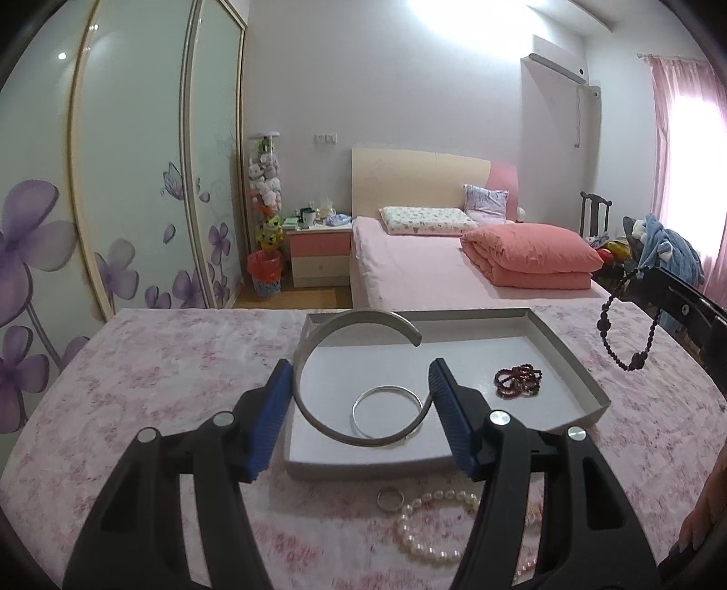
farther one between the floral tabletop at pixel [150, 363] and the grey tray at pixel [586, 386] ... The floral tabletop.
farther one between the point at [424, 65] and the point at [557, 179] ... The point at [557, 179].
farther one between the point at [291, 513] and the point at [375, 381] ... The point at [375, 381].
